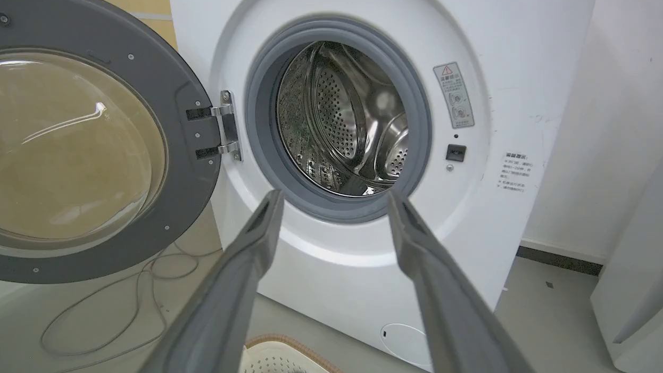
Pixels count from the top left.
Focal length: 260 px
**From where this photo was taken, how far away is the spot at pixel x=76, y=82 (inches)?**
13.4 in

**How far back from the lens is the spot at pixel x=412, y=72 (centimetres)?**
33.1 cm

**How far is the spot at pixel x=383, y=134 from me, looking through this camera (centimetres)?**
76.7 cm

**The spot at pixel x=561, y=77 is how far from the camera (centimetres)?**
25.1 cm

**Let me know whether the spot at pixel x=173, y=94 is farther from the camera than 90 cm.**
No

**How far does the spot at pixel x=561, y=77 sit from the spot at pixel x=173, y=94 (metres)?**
0.522 m

